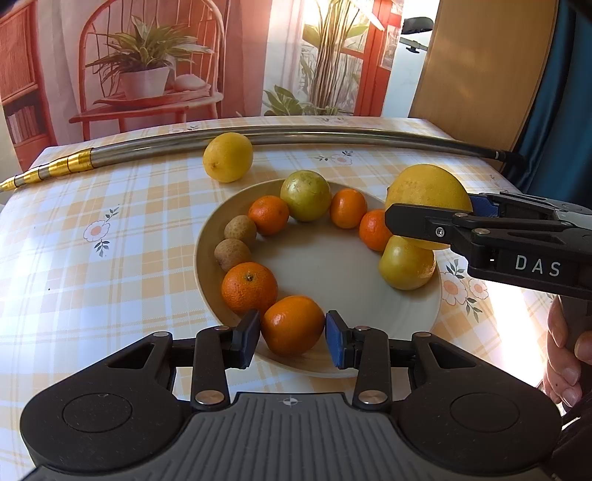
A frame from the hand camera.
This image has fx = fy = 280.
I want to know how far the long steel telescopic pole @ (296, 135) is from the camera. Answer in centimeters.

37.1

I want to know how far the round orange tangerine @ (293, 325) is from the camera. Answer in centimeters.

13.3

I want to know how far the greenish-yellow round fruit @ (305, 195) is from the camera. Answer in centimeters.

23.6

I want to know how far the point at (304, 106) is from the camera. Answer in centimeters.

73.9

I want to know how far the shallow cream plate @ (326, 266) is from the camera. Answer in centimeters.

23.1

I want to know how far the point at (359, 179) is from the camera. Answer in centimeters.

34.3

